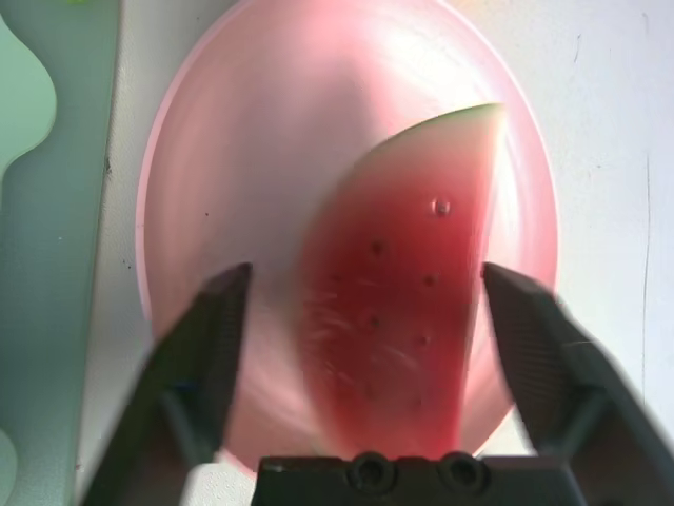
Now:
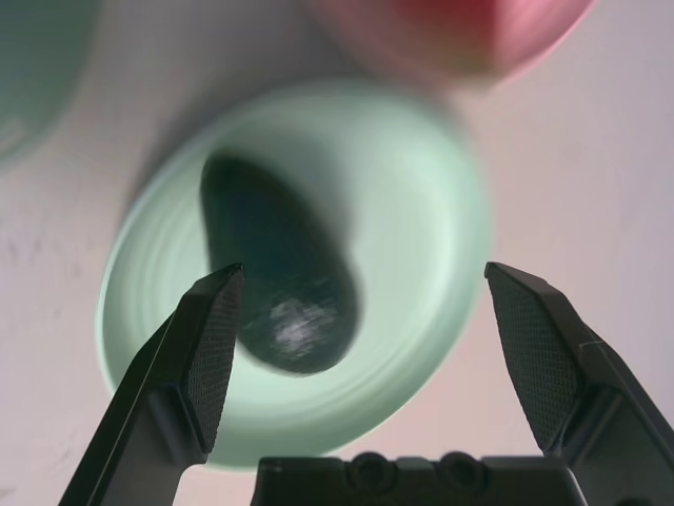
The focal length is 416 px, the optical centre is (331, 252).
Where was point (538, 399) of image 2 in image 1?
on the gripper
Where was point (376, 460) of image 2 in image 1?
on the gripper
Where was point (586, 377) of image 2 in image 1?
on the gripper
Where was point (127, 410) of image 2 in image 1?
on the gripper
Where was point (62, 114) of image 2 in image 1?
out of view
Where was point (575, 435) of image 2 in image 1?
on the gripper
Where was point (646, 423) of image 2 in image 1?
on the gripper
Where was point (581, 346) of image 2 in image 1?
on the gripper
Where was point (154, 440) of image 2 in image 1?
on the gripper
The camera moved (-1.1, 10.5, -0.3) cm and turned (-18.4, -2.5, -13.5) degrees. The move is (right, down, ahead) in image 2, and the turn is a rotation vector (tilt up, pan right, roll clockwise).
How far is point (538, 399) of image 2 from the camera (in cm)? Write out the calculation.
In image 1: it moves with the camera, so can't triangulate
Depth by eye ≈ 9.4 cm
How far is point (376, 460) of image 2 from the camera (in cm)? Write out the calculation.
In image 1: it moves with the camera, so can't triangulate
Depth by eye ≈ 6.4 cm
